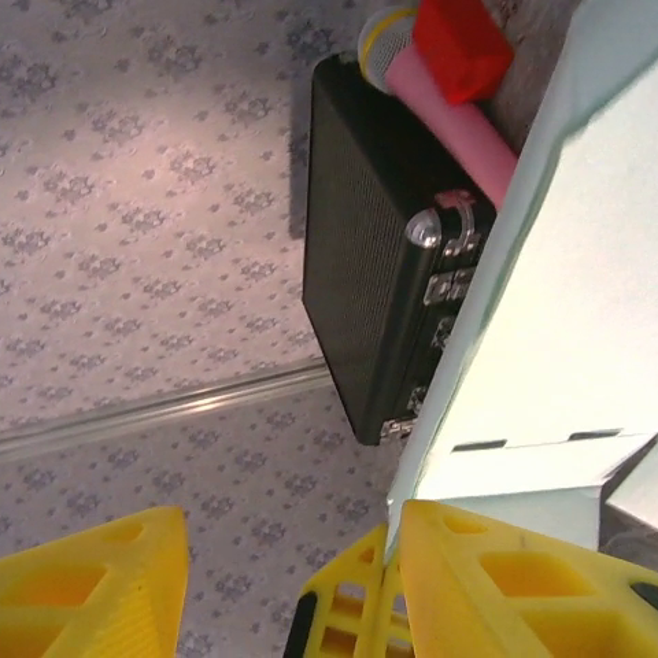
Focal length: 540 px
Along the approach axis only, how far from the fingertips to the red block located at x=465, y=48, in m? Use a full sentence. Counting only the direction the gripper points, the red block located at x=465, y=48 is ahead of the jaw tips by 0.250 m.
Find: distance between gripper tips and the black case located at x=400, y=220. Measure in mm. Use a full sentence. The distance separating the black case located at x=400, y=220 from the fingertips is 251 mm.
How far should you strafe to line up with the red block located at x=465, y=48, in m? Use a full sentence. The lateral move that lines the hand up with the red block located at x=465, y=48 is 0.094 m to the right.
